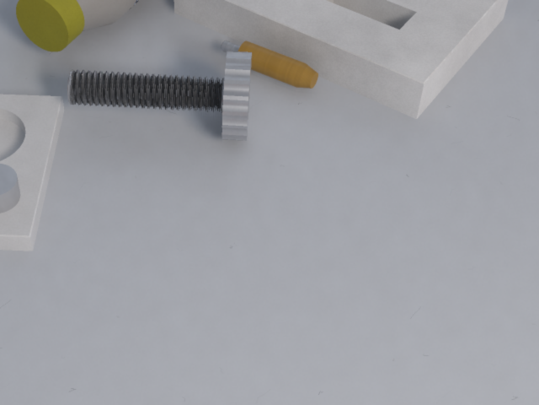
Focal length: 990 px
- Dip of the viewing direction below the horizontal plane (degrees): 46 deg
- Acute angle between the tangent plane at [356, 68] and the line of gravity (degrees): 0 deg
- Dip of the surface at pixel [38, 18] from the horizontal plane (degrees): 90 deg
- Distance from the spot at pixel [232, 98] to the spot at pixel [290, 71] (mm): 56 millimetres
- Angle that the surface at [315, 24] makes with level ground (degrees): 0 deg
